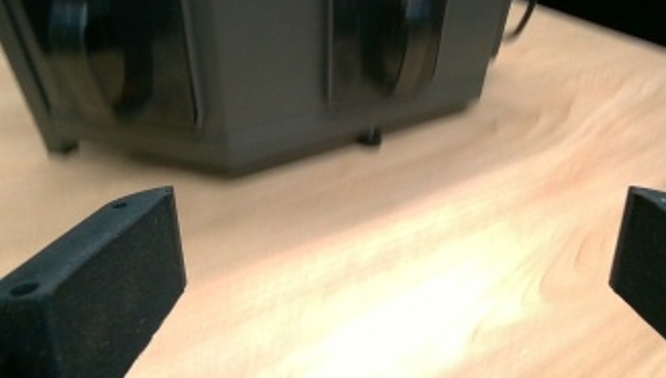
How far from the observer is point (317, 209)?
0.223 meters

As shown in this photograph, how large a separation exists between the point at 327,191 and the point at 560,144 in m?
0.165

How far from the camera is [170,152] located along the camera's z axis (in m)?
0.242

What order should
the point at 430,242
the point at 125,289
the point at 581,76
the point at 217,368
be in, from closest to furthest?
the point at 125,289 < the point at 217,368 < the point at 430,242 < the point at 581,76

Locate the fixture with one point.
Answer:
(256, 43)

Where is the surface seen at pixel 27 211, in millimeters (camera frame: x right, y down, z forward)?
(-146, 11, 218)

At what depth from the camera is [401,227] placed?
0.709 ft

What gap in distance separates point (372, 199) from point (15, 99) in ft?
0.835

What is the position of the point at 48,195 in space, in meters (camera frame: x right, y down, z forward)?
(-0.142, 0.003, 0.227)

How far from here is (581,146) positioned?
0.285 m

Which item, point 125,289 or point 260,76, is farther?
point 260,76

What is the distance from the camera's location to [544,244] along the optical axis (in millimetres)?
212

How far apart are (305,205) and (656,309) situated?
164 mm

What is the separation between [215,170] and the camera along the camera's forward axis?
24.4 centimetres

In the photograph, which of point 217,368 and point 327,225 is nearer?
point 217,368

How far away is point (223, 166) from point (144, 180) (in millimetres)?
43

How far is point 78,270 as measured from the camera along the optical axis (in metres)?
0.064

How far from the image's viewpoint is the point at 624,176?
259 millimetres
